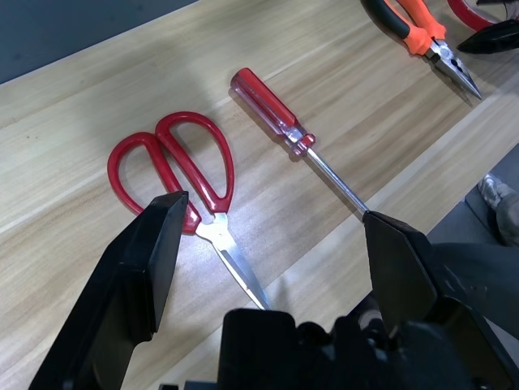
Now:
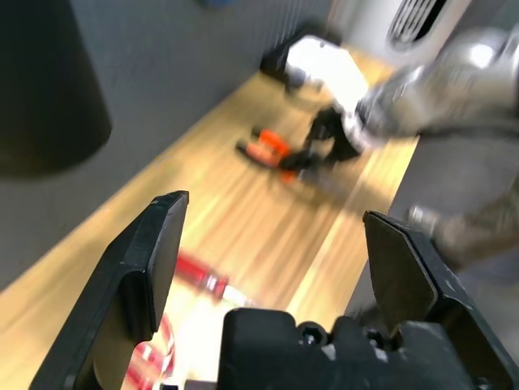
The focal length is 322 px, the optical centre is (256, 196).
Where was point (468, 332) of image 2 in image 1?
on the gripper
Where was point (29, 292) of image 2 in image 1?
[85, 73]
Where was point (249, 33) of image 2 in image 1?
out of view
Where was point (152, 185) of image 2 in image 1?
[250, 4]
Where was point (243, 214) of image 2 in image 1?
[351, 74]
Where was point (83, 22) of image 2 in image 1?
out of view
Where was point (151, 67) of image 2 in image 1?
out of view
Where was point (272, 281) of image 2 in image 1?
[365, 161]
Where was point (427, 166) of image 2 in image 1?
out of view
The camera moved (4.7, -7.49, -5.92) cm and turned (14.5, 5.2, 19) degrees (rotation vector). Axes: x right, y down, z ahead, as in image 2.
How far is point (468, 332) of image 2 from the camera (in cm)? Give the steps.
Same point in image 1: it moves with the camera, so can't triangulate
Depth ≈ 7.3 cm
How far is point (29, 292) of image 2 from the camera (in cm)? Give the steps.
Same point in image 1: (85, 73)
Lens distortion: small
Corrected for the turn = (85, 73) rotated by (-14.5, -5.2, -19) degrees = (35, 221)
Parallax in y = 221 − 292 = -71 px
Pixels from centre = 221 − 196 = 25 px
Depth = (focal length × move down − pixels from centre × move ahead) ÷ parallax = (322 × (-7.49) − 25 × (-5.92)) ÷ (-71) = (-2411.78 − (-148)) ÷ (-71) = -2263.78 ÷ (-71) = 31.9 cm
